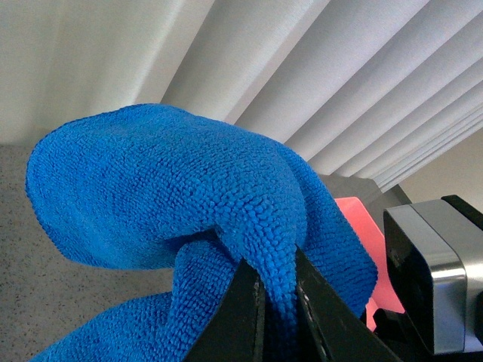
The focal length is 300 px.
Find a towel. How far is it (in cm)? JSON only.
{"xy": [167, 189], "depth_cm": 9.8}
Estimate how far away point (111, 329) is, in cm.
10.2
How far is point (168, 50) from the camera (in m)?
0.38
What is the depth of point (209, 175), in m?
0.09
